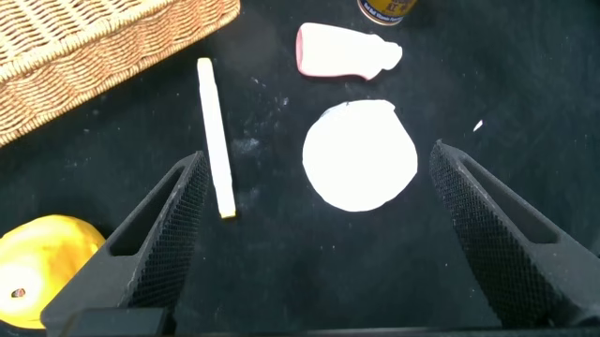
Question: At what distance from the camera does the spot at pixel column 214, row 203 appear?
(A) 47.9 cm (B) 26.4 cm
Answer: (B)

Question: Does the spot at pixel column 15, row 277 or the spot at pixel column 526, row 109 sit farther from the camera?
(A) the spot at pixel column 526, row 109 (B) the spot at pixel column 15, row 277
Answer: (A)

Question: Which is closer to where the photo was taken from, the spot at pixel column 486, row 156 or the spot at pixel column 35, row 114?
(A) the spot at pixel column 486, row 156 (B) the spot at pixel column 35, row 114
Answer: (B)

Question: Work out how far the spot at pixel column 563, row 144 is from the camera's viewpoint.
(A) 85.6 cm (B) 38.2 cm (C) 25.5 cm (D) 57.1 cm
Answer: (B)

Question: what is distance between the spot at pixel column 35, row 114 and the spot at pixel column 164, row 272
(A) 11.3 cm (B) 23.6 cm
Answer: (B)

